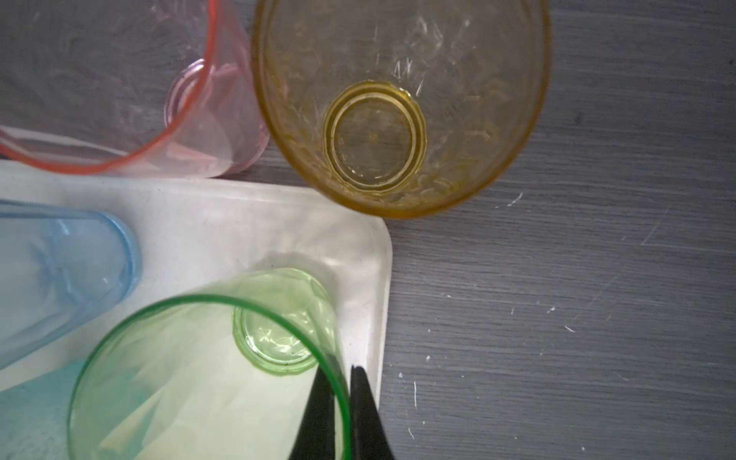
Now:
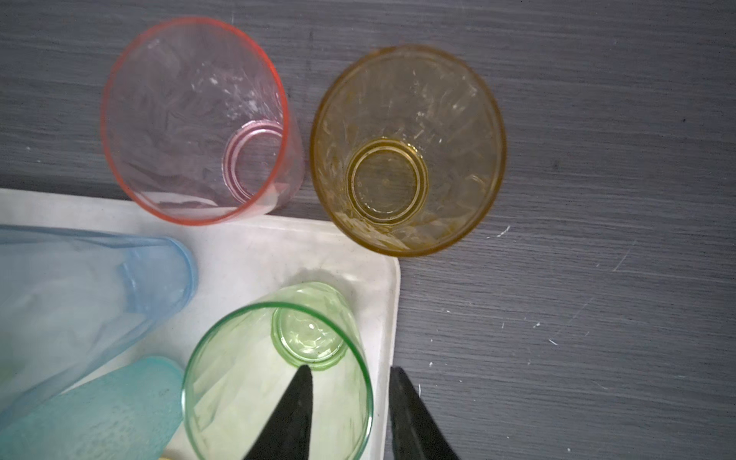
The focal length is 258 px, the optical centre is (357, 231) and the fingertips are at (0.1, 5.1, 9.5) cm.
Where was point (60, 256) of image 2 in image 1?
out of view
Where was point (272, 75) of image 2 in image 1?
out of view
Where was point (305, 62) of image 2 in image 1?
out of view
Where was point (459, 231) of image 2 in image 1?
[471, 185]
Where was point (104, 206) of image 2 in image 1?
[15, 172]
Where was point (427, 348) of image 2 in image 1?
[424, 339]
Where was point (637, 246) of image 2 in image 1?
[670, 215]
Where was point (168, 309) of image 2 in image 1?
[99, 300]
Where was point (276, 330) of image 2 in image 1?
[240, 327]
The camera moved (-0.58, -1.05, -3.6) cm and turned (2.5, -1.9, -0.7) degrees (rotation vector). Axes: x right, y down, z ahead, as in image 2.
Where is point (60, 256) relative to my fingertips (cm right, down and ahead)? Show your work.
In image 1: out of view, so can't triangulate
Depth by eye ≈ 11.7 cm
Right of the camera = (x − centre x) × depth / focal length = (60 − 357) × 11.7 / 258 = -13.5 cm
Down from the camera = (y − centre y) × depth / focal length = (256 − 231) × 11.7 / 258 = 1.1 cm
Offset = (right, down, depth) − fingertips = (-13.5, 1.1, 11.7) − (0.1, 5.1, 9.5) = (-13.6, -4.0, 2.2) cm
Between the fingers? no
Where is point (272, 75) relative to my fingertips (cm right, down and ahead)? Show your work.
In image 1: out of view, so can't triangulate
Depth by eye ≈ 11.3 cm
Right of the camera ≈ -3.7 cm
Down from the camera ≈ -6.4 cm
Offset = (right, down, depth) − fingertips = (-3.7, -6.4, 11.3) − (0.1, 5.1, 9.5) = (-3.8, -11.5, 1.8) cm
Between the fingers? no
